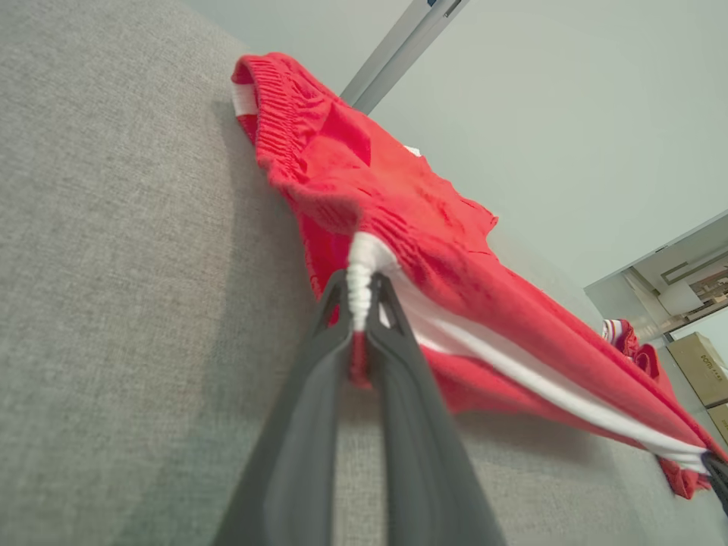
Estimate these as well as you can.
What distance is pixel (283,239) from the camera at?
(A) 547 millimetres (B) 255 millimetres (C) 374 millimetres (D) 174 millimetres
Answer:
D
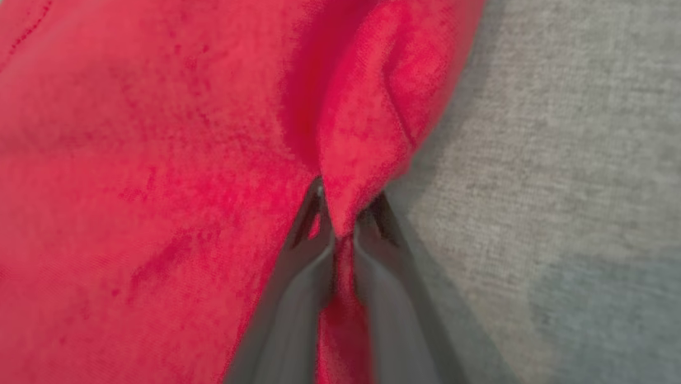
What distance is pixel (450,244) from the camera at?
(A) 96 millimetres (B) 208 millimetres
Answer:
A
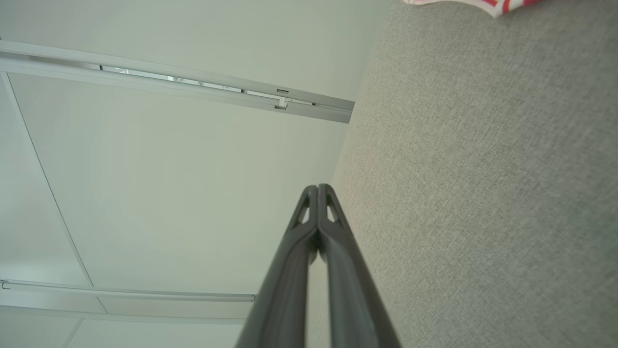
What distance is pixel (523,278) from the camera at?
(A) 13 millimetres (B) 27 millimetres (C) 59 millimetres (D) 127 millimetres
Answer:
D
